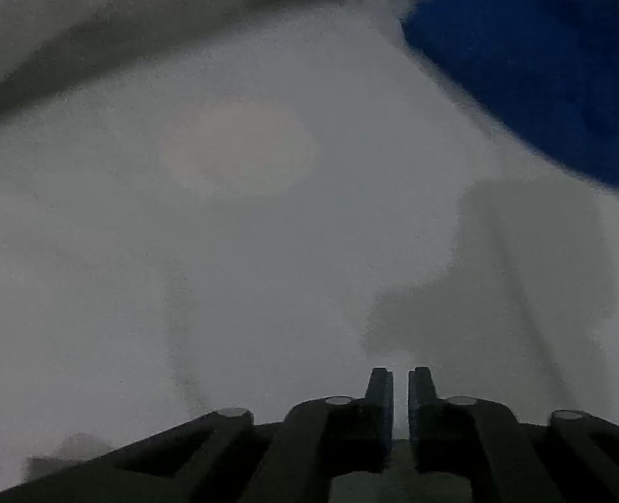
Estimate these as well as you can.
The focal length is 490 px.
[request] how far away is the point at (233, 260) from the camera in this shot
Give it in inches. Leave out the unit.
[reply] 8.1
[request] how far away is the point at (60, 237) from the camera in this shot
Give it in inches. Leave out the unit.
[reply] 7.9
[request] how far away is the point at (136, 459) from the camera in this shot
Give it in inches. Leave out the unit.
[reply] 3.0
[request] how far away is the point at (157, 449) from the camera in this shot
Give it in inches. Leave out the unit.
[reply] 3.2
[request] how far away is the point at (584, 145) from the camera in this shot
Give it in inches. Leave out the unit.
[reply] 11.9
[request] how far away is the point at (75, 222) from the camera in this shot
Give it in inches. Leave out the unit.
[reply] 8.2
